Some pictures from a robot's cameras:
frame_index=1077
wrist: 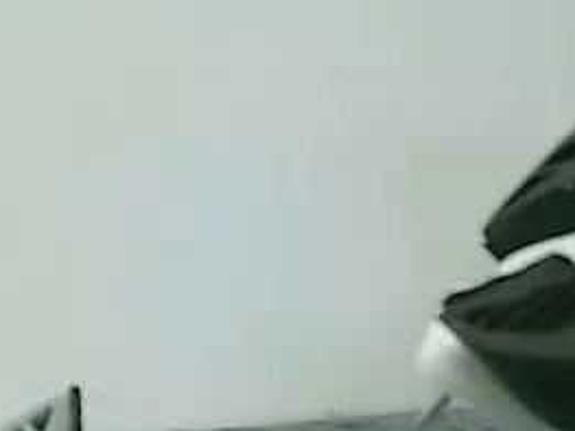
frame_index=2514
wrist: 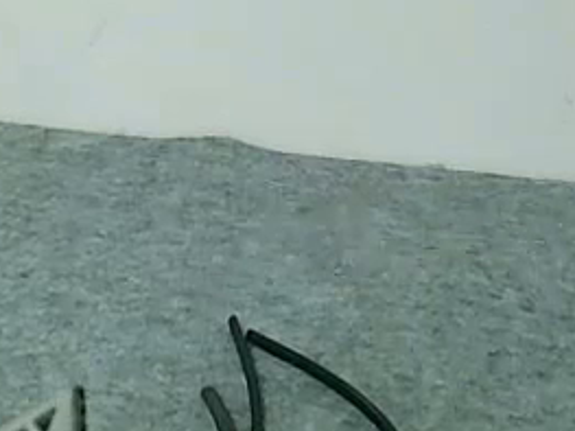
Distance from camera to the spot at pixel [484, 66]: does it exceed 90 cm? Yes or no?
No
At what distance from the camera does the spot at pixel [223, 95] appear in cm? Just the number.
58.0
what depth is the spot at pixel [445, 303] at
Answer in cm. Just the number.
46.9
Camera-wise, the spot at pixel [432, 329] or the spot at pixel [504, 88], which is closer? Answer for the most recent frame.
spot at pixel [432, 329]
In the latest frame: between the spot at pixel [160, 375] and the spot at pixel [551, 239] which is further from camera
spot at pixel [551, 239]
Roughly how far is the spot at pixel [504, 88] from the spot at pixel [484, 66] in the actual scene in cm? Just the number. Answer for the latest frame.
1.7
